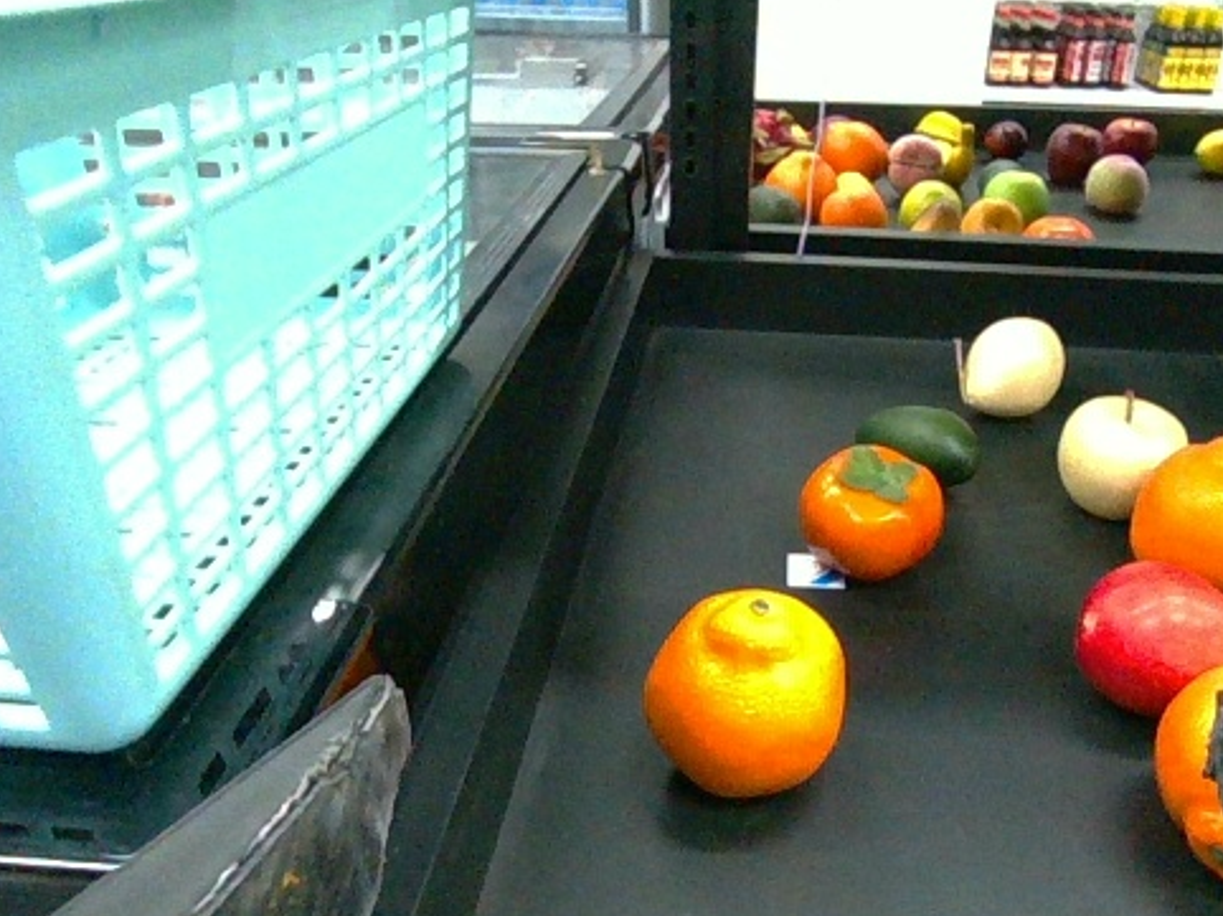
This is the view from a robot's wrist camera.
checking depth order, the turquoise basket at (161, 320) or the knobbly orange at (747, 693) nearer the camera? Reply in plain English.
The turquoise basket is closer.
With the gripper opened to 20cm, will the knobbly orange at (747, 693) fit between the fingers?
Yes.
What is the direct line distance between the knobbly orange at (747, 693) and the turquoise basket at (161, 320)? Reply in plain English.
Just about 29.1cm.
